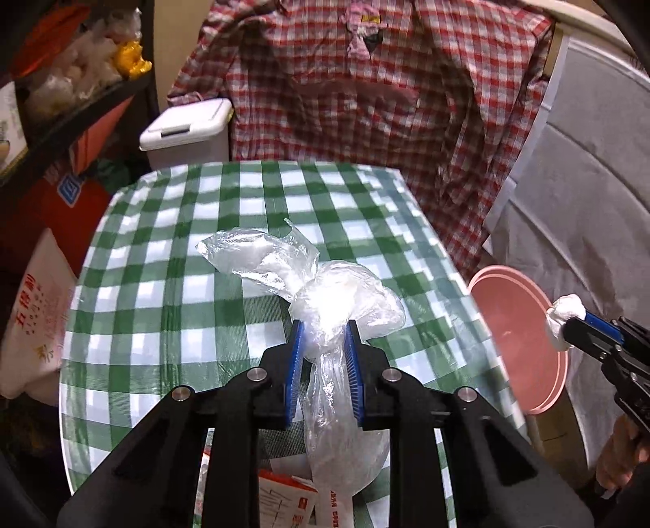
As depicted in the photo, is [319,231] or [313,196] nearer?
[319,231]

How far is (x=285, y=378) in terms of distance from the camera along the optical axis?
3.05 inches

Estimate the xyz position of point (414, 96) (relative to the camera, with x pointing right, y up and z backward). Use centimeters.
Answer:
(20.1, 37.7, -44.1)

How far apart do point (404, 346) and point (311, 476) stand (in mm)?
139

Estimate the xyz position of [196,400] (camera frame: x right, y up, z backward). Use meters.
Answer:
(-0.041, -0.043, -0.063)

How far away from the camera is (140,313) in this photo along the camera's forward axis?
189mm

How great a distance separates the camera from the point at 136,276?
0.692 feet

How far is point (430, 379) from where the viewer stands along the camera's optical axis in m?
0.193

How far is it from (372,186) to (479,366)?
0.937ft

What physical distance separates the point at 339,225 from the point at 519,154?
16.75 inches

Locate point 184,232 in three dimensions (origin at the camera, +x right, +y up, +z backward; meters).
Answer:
(-0.164, 0.037, -0.256)

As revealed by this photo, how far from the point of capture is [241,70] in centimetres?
46.1

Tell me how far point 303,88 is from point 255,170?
34.3cm

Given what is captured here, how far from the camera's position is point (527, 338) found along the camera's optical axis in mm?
347

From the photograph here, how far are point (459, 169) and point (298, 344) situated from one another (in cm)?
54.3

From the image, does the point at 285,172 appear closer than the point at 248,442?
No

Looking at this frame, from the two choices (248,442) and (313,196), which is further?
(313,196)

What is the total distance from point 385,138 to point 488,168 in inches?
10.19

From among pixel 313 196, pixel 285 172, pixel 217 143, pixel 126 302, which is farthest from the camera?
pixel 217 143

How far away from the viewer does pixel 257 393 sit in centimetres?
7.0

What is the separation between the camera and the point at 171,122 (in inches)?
15.75

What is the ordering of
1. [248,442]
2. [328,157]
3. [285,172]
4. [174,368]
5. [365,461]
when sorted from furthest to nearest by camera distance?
1. [328,157]
2. [285,172]
3. [174,368]
4. [365,461]
5. [248,442]

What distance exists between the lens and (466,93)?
0.351 metres
